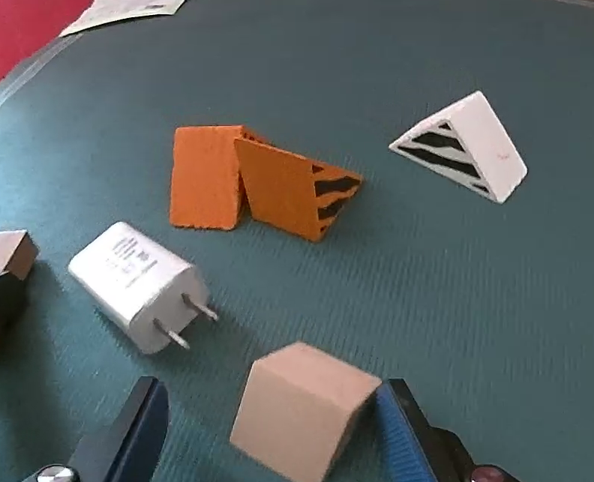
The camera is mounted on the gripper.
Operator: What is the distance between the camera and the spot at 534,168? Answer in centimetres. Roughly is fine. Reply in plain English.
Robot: The spot at 534,168 appears at a camera distance of 19 centimetres.
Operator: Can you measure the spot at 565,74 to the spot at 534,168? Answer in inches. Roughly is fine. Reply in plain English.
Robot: The estimated distance from the spot at 534,168 to the spot at 565,74 is 4 inches.
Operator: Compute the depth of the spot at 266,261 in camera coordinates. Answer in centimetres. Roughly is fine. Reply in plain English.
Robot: From the viewpoint of this photo, the spot at 266,261 is 17 centimetres away.
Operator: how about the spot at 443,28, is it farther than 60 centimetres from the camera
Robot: no
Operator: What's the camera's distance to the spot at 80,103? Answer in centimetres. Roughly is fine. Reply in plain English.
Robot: From the viewpoint of this photo, the spot at 80,103 is 29 centimetres away.
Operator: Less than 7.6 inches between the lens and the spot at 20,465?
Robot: yes
